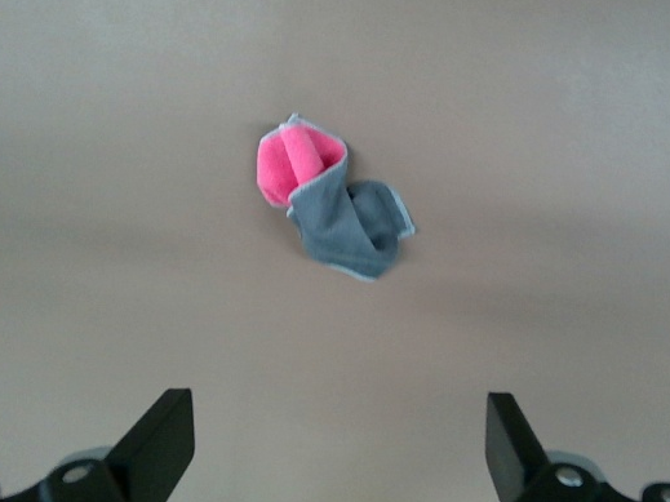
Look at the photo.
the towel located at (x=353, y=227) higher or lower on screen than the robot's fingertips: higher
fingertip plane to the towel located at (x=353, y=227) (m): 0.325
